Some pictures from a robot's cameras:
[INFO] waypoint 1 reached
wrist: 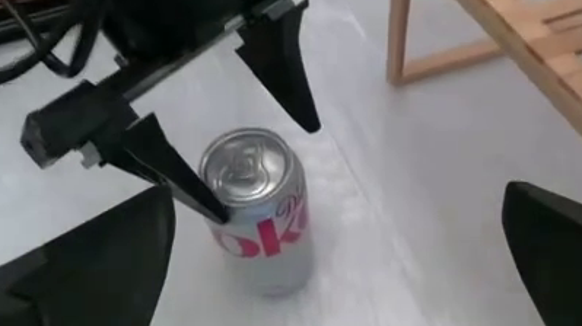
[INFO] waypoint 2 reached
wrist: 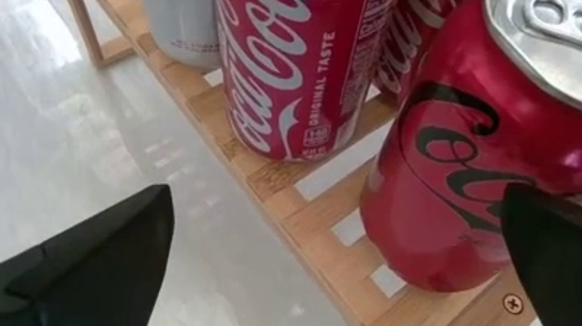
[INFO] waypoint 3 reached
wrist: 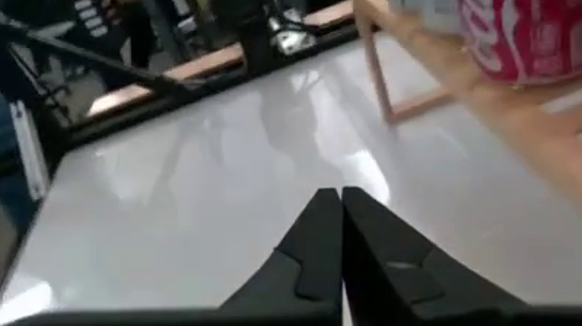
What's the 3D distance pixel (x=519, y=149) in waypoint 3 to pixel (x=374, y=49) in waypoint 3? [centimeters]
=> 29.3
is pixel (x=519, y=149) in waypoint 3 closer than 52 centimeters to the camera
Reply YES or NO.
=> YES
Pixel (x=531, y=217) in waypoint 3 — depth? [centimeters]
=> 37.8
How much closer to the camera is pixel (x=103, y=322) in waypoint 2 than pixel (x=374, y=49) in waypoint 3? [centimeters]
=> 40.7
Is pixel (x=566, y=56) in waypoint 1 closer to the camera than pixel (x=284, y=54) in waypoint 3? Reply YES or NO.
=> YES
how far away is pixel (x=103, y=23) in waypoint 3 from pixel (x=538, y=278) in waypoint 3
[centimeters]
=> 206.7
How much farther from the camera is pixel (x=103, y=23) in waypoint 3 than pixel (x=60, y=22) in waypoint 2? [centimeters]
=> 152.7
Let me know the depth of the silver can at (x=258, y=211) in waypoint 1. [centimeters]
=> 24.8
